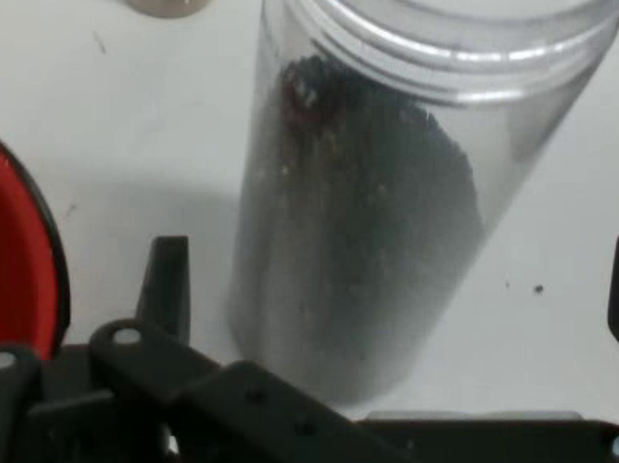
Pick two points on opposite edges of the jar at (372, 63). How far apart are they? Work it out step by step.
Physical size ~ 5.8 cm
Edge pixels: (262, 13), (543, 143)
Size in pixels = sqrt((543 - 262)**2 + (143 - 13)**2) = 310 px
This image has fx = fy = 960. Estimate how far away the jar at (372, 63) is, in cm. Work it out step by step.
Depth = focal length * physical size / size in pixels = 960 * 5.8 / 310 = 18.0 cm
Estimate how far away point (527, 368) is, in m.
0.30
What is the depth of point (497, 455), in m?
0.11
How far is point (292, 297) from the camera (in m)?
0.24
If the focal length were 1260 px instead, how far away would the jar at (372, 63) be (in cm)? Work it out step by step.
Depth = focal length * physical size / size in pixels = 1260 * 5.8 / 310 = 23.6 cm
